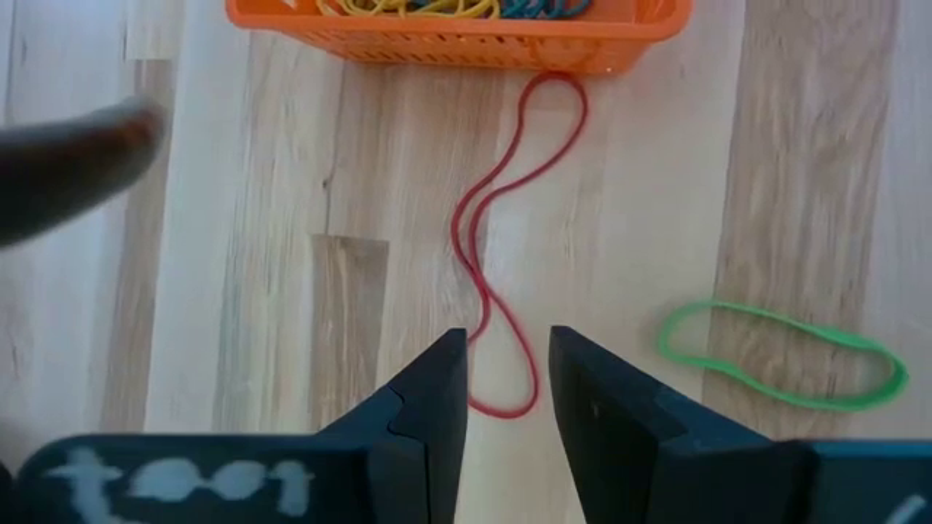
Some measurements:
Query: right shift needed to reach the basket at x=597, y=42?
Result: Yes.
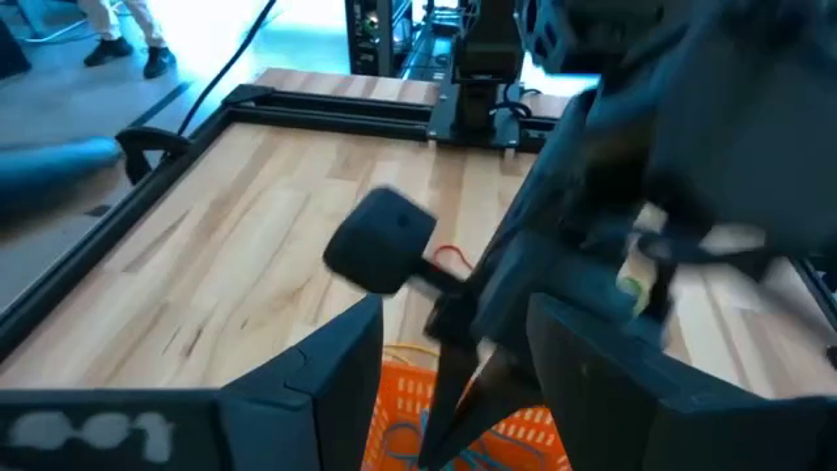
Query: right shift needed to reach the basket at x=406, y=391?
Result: No.
